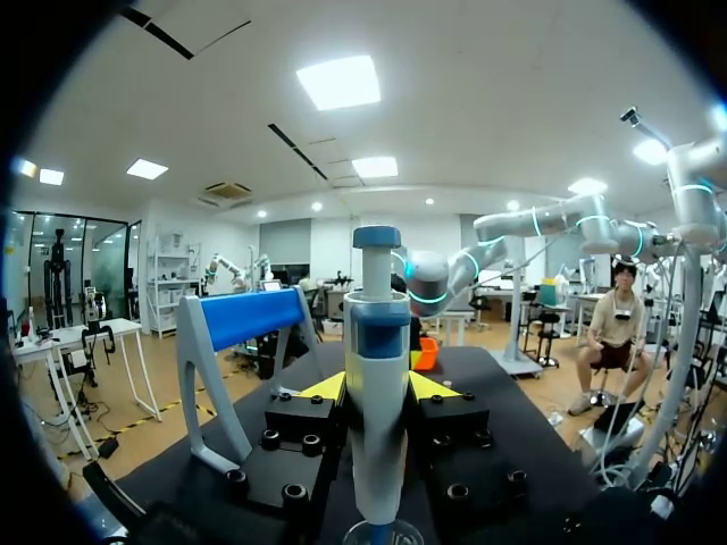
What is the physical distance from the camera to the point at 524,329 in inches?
143.64

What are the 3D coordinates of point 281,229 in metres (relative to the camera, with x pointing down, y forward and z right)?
(-1.403, 5.816, -2.423)

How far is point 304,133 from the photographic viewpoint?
2211mm

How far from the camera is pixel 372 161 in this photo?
119.66 inches

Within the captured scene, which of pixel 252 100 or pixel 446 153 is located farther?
pixel 446 153

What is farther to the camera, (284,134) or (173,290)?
(173,290)

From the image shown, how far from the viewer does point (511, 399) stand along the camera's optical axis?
47.2 cm

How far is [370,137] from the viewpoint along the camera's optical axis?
2442 mm

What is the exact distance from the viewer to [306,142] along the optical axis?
7.968 ft

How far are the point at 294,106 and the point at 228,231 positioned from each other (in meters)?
4.441

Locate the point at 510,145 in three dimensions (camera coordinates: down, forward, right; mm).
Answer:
(-1709, 2274, 1678)

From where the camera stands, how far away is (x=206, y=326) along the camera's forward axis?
0.229 m

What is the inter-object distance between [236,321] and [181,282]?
4600mm

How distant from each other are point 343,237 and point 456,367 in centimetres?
521.2

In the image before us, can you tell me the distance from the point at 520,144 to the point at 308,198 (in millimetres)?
3659

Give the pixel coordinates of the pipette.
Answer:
(375,329)

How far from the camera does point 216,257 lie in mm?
2412

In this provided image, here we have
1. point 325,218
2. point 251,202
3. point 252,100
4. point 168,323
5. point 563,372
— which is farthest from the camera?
point 325,218
